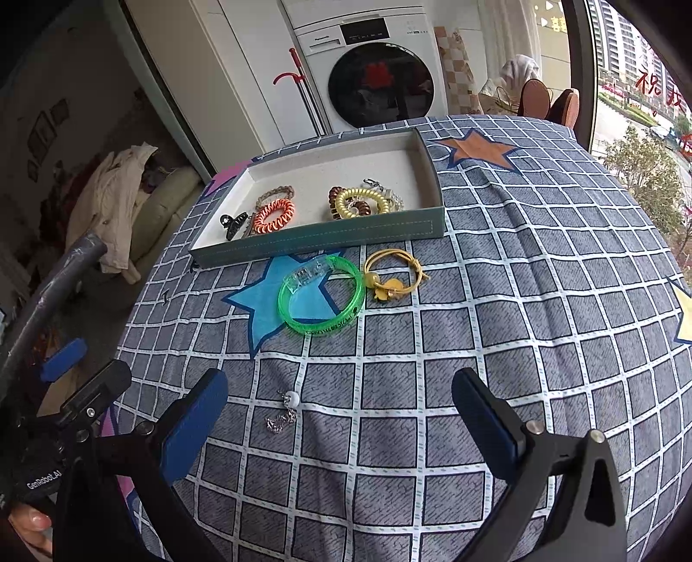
Say which is nearer to the lens: point x=514, y=425 or point x=229, y=346.
Answer: point x=514, y=425
What's the spatial distance between point x=229, y=346 and point x=273, y=457 (cm)? Number only.
Answer: 11.0
Give the depth of point x=215, y=100 relative to the camera. Answer in cm. Number only.
Answer: 75.9
Need the camera-distance difference: point x=234, y=139 minus point x=273, y=457. Answer in cm. Number only.
Answer: 76.2
Which is farther out, point x=471, y=395 or point x=257, y=193?
Answer: point x=257, y=193
